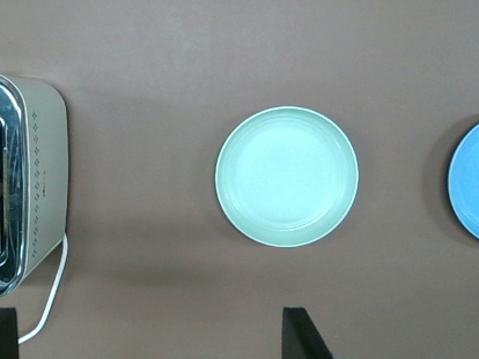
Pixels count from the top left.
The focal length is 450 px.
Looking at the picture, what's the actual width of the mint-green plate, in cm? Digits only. 20.0
